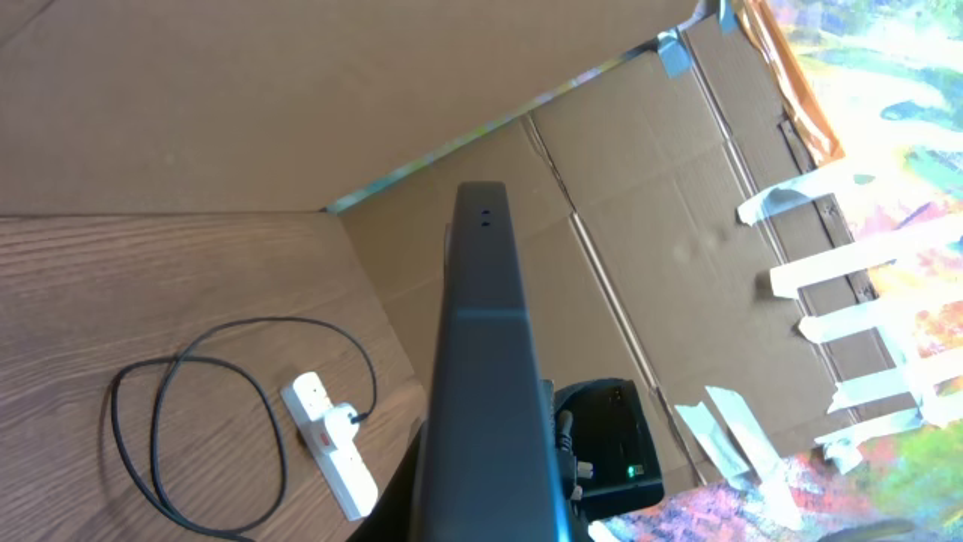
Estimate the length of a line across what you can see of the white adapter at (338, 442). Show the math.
Actual size ≈ 6.1 cm
Edges: (314, 455), (355, 434)
Apparent size = sqrt((355 - 314)^2 + (455 - 434)^2) = 46 px
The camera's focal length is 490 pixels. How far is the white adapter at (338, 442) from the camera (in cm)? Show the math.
Distance = focal length * actual size / apparent size = 490 * 6.1 / 46 = 65.0 cm
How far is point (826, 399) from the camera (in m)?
0.901
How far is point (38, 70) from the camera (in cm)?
30.2
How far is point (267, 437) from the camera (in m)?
0.588
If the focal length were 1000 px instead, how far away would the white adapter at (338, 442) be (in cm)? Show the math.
Distance = focal length * actual size / apparent size = 1000 * 6.1 / 46 = 132.6 cm
